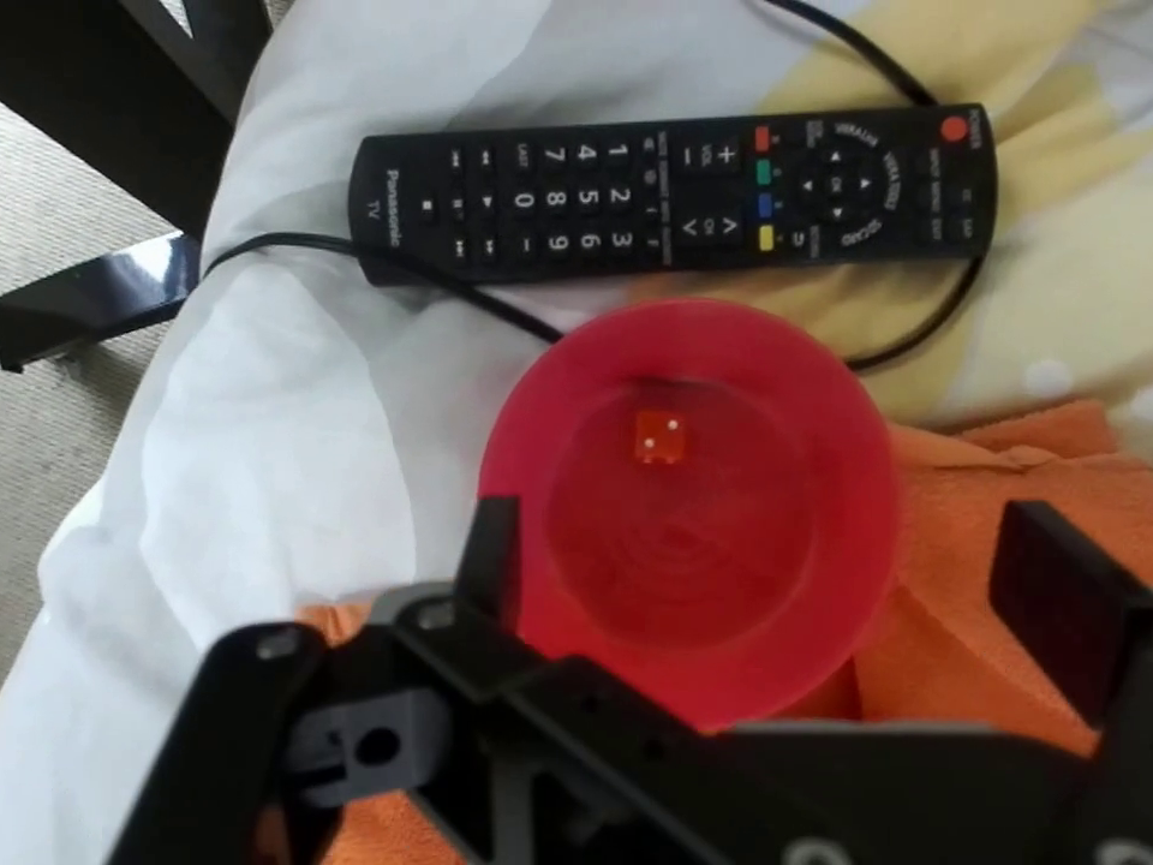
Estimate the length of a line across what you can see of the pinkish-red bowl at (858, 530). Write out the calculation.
Actual span ≈ 11.9 cm
Edge pixels: (501, 410), (885, 593)
Apparent span = √((885 - 501)² + (593 - 410)²) = 425 px
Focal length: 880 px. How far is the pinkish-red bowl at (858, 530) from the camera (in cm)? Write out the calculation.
Depth = focal length × actual span / apparent span = 880 × 11.9 / 425 = 24.6 cm
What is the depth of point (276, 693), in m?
0.098
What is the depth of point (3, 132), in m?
1.012
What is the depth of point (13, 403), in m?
1.005
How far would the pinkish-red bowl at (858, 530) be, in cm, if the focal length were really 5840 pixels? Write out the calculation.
Depth = focal length × actual span / apparent span = 5840 × 11.9 / 425 = 163.5 cm
